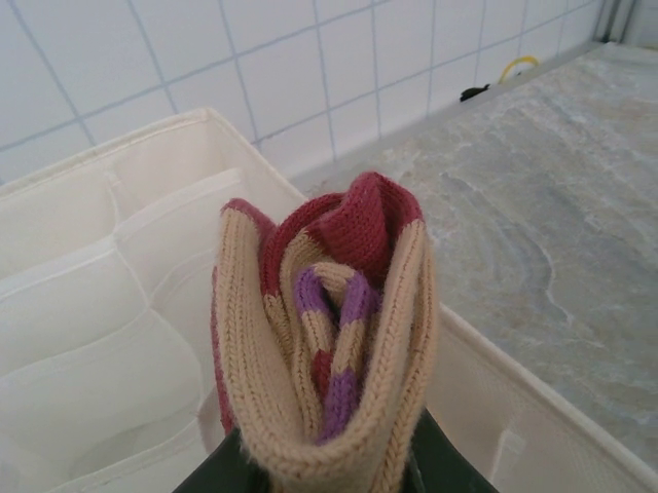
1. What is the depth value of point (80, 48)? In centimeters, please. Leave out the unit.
26.2
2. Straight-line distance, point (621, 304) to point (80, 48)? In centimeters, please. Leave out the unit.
37.7
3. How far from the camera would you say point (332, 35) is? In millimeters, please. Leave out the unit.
356
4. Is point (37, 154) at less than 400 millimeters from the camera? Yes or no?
yes
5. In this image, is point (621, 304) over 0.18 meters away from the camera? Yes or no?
yes
